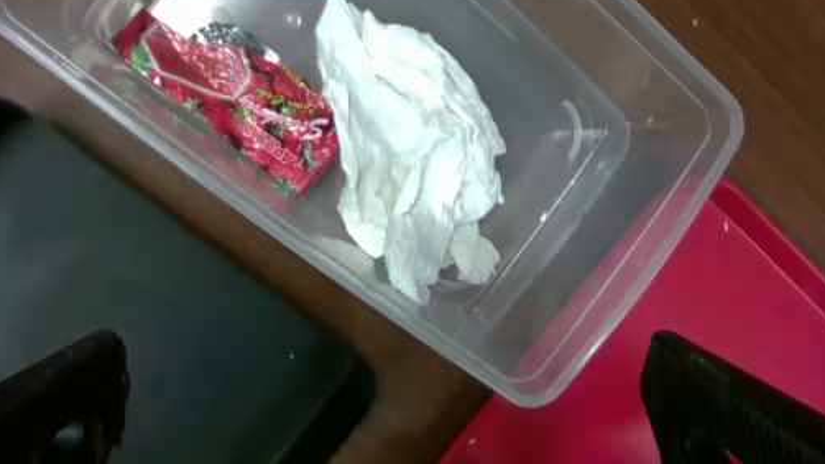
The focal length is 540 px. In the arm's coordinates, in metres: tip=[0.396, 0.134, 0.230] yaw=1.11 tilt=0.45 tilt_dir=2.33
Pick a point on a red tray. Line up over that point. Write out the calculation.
Red tray: pixel (740, 293)
Where the gripper would land: (324, 211)
Offset right in the picture ≈ 0.303 m
Offset up in the picture ≈ -0.065 m
Picture right, in the arm's axes = (cos(yaw), sin(yaw)) = (cos(1.11), sin(1.11)) = (0.445, 0.896)
Picture up, in the arm's axes = (-sin(yaw), cos(yaw)) = (-0.896, 0.445)
Move = offset right * picture right + offset up * picture up = 0.303 * (0.445, 0.896) + (-0.065) * (-0.896, 0.445) = (0.193, 0.243) m
Goal = tip + move = (0.396, 0.134) + (0.193, 0.243) = (0.589, 0.377) m
Distance to move = sqrt(0.193^2 + 0.243^2) = 0.310 m
Lined up before the move (within 0.02 m)? 0.310 >= 0.02, so no
